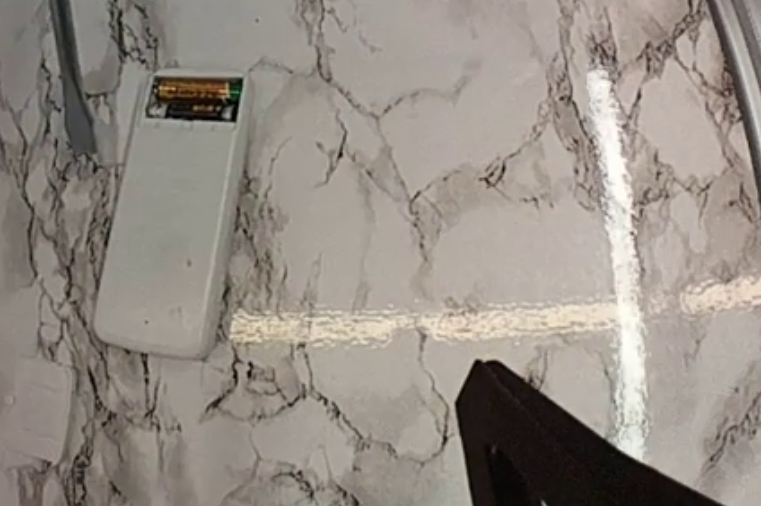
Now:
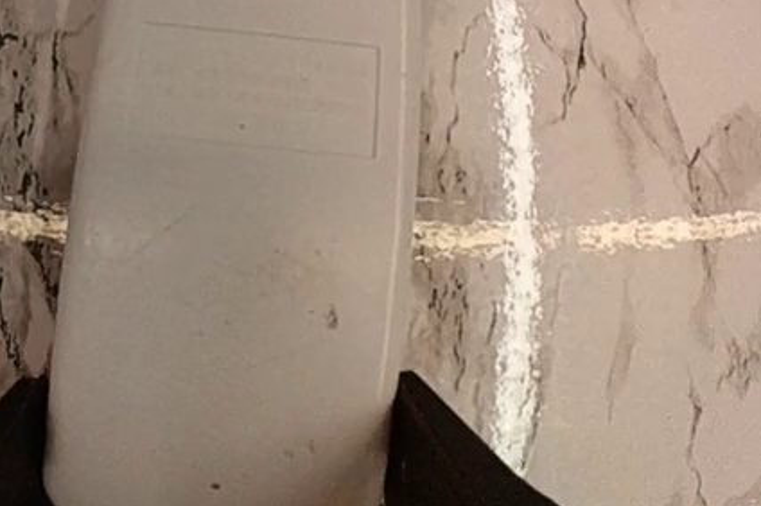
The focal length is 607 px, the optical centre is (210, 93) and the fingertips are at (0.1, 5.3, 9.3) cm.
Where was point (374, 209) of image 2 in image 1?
[208, 219]
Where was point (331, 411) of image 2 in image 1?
[190, 291]
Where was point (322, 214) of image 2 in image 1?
[190, 227]
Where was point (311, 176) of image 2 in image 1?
[187, 209]
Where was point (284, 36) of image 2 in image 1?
[186, 166]
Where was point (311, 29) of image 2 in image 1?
[196, 162]
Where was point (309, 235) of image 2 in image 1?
[185, 234]
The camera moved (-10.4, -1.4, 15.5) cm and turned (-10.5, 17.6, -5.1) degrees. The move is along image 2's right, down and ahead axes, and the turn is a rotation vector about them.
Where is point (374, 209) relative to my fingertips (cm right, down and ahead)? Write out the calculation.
Same point in image 1: (208, 219)
Lens distortion: small
Without the rotation = (208, 219) rotated by (10.5, -17.6, 5.1) degrees = (10, 100)
Shift in x = 10 - 374 = -364 px
Pixels from centre = 10 - 210 = -200 px
Depth = (focal length * move right - pixels from centre * move ahead) / shift = (607 * (-10.4) - (-200) * 15.5) / (-364) = (-6312.8 - (-3100)) / (-364) = -3212.8 / (-364) = 8.8 cm
Right of the camera = (x - centre x) * depth / focal length = (374 - 210) * 8.8 / 607 = 2.4 cm
Down from the camera = (y - centre y) * depth / focal length = (209 - 93) * 8.8 / 607 = 1.7 cm
Offset = (right, down, depth) - fingertips = (2.4, 1.7, 8.8) - (0.1, 5.3, 9.3) = (2.3, -3.6, -0.5) cm
Between the fingers? no
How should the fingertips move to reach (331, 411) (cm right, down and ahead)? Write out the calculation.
Same point in image 1: (190, 291)
Lens distortion: large, but it mostly cancels out here
Without the rotation = (190, 291) rotated by (10.5, -17.6, 5.1) degrees = (-13, 170)
Shift in x = -13 - 331 = -344 px
Pixels from centre = -13 - 210 = -223 px
Depth = (focal length * move right - pixels from centre * move ahead) / shift = (607 * (-10.4) - (-223) * 15.5) / (-344) = (-6312.8 - (-3456.5)) / (-344) = -2856.3 / (-344) = 8.3 cm
Right of the camera ≈ 1.8 cm
Down from the camera ≈ 4.9 cm
Offset = (right, down, depth) - fingertips = (1.8, 4.9, 8.3) - (0.1, 5.3, 9.3) = (1.7, -0.4, -1.0) cm
Between the fingers? yes
